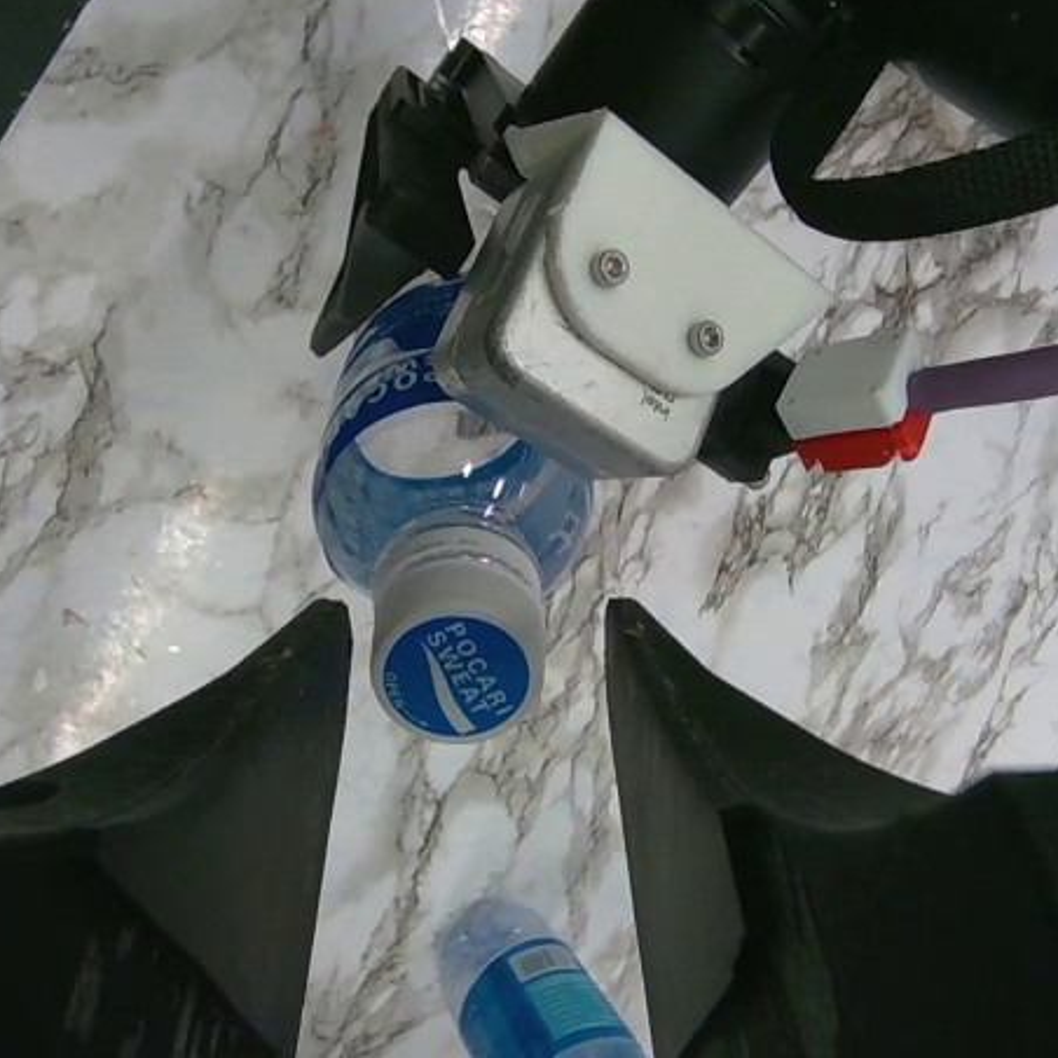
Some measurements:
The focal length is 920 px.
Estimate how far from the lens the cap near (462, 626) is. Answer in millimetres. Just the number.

150

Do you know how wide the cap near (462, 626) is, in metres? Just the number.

0.029

